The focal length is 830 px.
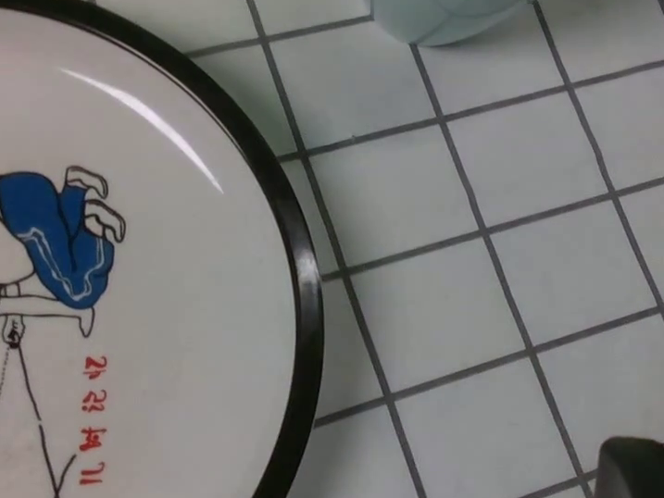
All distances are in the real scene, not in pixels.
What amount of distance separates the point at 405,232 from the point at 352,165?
0.089 ft

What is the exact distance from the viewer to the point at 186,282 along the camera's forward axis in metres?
0.235

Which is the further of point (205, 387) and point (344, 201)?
point (344, 201)

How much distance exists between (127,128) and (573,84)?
5.88 inches

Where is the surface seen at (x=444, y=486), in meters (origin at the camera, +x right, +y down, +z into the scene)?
(0.033, 0.069, 0.238)

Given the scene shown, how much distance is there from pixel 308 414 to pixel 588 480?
0.091m

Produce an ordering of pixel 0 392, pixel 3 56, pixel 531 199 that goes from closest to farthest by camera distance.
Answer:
1. pixel 0 392
2. pixel 3 56
3. pixel 531 199

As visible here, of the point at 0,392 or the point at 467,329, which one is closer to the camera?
the point at 0,392

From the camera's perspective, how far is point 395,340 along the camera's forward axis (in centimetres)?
24.9

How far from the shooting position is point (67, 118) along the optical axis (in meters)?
0.242

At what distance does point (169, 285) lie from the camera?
0.769 feet

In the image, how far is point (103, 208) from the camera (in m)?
0.237

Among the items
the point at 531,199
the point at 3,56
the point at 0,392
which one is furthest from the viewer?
the point at 531,199

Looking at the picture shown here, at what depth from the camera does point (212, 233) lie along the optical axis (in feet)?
0.781

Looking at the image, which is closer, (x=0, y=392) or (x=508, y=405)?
(x=0, y=392)

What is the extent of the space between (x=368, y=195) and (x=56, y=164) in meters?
0.092

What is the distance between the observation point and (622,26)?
0.979 feet

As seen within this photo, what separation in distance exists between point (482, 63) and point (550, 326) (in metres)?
0.091

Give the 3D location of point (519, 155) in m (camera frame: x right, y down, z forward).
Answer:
(0.061, -0.030, 0.275)

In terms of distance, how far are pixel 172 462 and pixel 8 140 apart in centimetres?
10.1

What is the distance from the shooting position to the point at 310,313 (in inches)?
8.90

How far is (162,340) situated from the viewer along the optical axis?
9.04 inches

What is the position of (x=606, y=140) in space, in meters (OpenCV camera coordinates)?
(0.092, -0.037, 0.284)
